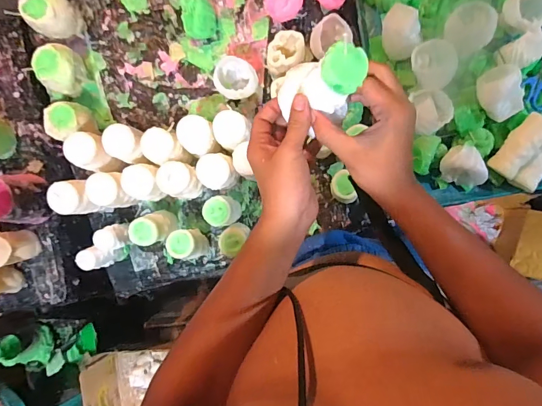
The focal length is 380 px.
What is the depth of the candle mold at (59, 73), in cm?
68.0
